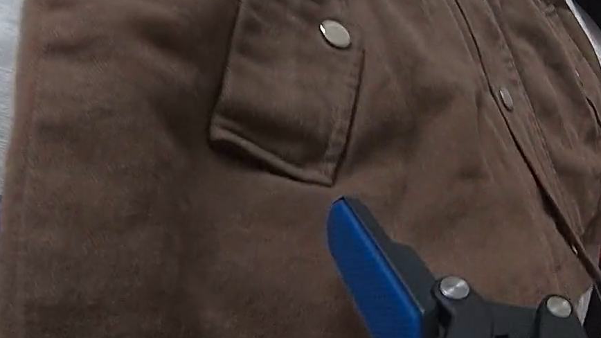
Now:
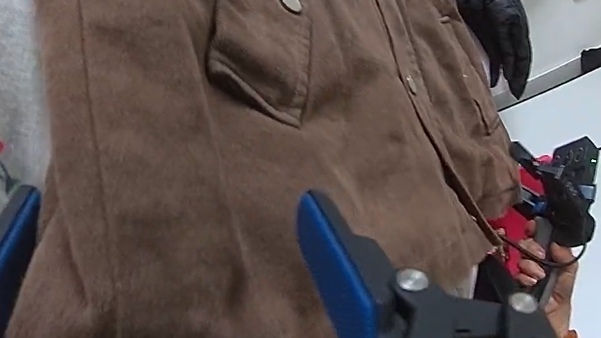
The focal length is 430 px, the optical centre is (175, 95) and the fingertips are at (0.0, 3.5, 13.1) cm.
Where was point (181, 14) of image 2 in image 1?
[146, 96]
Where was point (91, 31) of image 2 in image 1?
[36, 132]
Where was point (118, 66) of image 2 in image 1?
[58, 164]
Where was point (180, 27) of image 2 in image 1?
[140, 111]
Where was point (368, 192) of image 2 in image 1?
[426, 246]
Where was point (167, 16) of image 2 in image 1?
[122, 104]
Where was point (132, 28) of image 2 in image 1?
[79, 123]
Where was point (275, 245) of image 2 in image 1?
[269, 320]
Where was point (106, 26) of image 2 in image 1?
[51, 125]
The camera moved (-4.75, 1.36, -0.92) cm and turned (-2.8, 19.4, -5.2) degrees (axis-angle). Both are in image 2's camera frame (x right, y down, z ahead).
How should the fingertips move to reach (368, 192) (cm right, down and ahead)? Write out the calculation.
Same point in image 1: (426, 246)
Lens distortion: too large to triangulate
Depth ≈ 19.8 cm
Right of the camera ≈ 9.7 cm
Down from the camera ≈ 4.9 cm
Offset = (right, down, depth) − fingertips = (9.7, 4.9, 19.8) − (0.0, 3.5, 13.1) = (9.7, 1.4, 6.7) cm
Would closing now pinch that exact spot? no
